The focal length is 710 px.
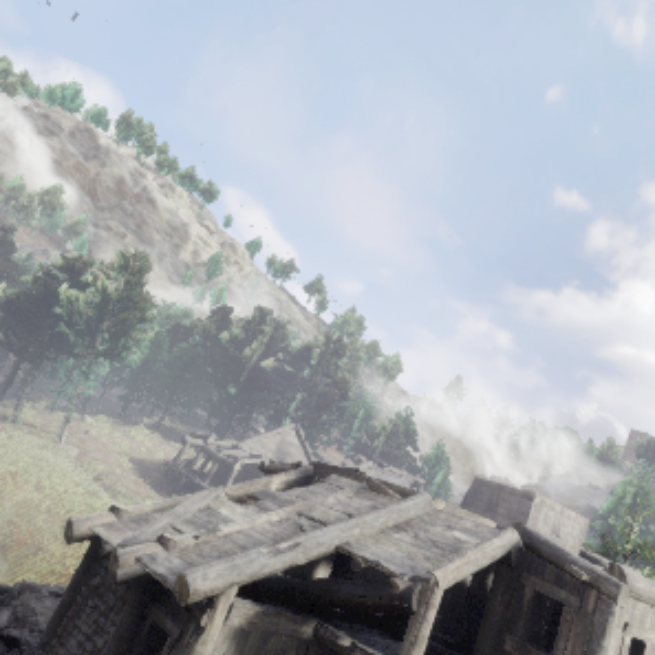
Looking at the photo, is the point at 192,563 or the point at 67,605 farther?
the point at 67,605

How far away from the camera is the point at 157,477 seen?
5191 centimetres

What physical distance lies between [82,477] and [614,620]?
27077 millimetres

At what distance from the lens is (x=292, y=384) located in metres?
69.2

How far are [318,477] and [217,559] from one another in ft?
19.1

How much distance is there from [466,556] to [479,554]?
12.5 inches

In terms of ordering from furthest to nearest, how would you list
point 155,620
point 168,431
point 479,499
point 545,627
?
point 168,431
point 479,499
point 545,627
point 155,620

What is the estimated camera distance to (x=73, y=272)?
52.1m

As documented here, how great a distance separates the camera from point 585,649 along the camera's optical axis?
39.3ft

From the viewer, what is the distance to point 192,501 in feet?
54.4

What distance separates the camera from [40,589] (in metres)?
24.7

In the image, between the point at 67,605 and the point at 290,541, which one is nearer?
the point at 290,541

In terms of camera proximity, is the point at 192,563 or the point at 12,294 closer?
the point at 192,563

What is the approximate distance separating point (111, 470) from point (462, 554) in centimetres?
3821

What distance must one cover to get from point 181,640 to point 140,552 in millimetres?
1982

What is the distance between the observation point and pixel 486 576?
16630mm

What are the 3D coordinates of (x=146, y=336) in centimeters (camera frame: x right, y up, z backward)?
(-1323, -96, -5449)

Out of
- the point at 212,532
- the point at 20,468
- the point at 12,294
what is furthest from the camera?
the point at 12,294

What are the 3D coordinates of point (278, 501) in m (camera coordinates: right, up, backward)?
(-1.07, -4.22, -16.76)

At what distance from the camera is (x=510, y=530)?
13.7m

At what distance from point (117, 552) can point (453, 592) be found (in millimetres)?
10267

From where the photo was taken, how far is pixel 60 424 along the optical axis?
54.2 meters

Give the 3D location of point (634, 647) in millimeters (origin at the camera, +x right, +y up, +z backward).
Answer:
(5945, -6220, -12815)
